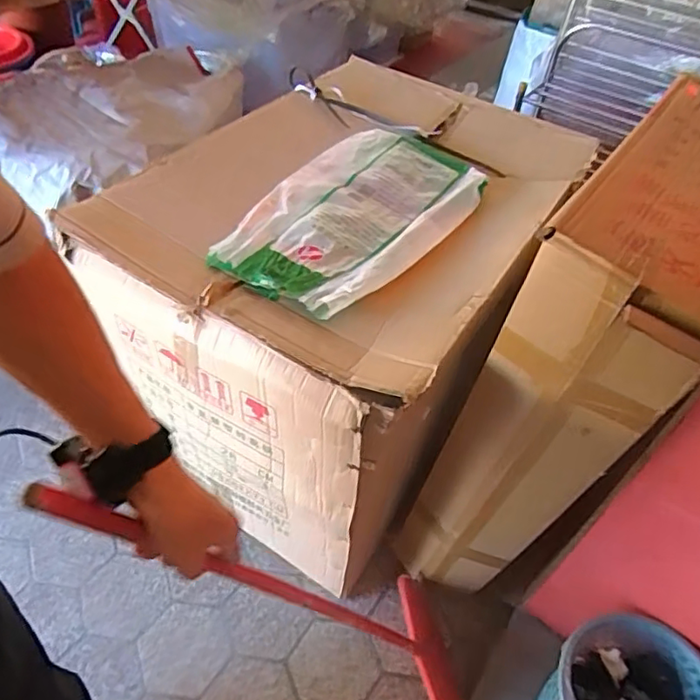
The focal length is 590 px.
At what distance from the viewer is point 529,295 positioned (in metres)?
0.736

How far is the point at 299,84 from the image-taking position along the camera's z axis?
133.6cm

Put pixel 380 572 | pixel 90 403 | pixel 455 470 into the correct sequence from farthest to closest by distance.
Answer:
pixel 380 572
pixel 455 470
pixel 90 403

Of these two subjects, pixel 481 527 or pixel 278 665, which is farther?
pixel 278 665

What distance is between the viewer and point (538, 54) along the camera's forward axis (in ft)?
6.737

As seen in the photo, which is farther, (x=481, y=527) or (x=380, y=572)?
(x=380, y=572)

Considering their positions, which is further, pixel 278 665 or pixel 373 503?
pixel 373 503

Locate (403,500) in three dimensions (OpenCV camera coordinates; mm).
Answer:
(117, 328, 1277)

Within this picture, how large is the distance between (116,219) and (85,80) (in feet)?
4.563

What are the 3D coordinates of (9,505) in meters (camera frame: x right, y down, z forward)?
(-0.801, 0.365, 1.376)

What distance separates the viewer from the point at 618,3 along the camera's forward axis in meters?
1.721

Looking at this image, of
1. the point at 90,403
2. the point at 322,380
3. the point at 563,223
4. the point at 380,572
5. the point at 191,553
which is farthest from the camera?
the point at 380,572

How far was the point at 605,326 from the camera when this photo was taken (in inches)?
26.59

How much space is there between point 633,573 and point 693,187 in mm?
634

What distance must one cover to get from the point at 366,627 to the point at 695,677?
21.90 inches

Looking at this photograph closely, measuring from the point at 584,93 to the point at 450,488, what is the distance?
1.474 meters

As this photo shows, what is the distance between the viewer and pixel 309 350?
2.732 feet

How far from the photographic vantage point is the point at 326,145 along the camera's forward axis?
120.4cm

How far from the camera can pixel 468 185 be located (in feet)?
3.783

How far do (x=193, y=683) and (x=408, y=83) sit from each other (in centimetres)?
141.2

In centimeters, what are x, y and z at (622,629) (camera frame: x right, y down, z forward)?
(47.7, 48.8, 102.4)

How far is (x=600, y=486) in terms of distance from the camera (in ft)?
2.863

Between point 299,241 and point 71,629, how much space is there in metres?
0.908
